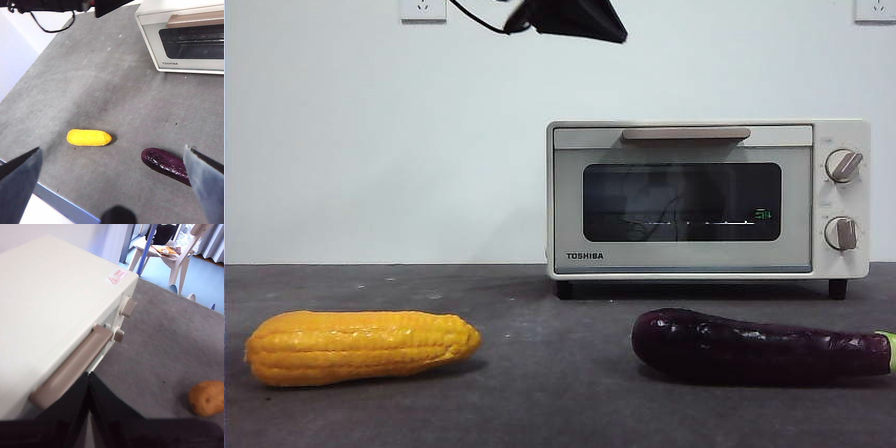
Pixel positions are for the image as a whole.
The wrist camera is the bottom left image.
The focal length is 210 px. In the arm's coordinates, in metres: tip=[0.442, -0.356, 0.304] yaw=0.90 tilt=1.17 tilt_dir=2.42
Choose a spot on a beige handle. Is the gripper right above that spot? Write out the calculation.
Beige handle: at (72, 369)
Where the gripper would land: (80, 438)
Error right in the image ≈ -0.008 m
Error up in the image ≈ 0.075 m
Image right, in the arm's axes = (cos(yaw), sin(yaw)) = (cos(0.90), sin(0.90)) = (0.622, 0.783)
Image up, in the arm's axes = (-sin(yaw), cos(yaw)) = (-0.783, 0.622)
Move = error right · image right + error up · image up = -0.008 · (0.622, 0.783) + 0.075 · (-0.783, 0.622) = (-0.064, 0.040) m
Goal = tip + move = (0.442, -0.356) + (-0.064, 0.040) = (0.378, -0.316) m
Distance to move = √((-0.064)² + 0.040²) = 0.075 m
Lined up (within 0.02 m)? 0.075 ≥ 0.02, so no
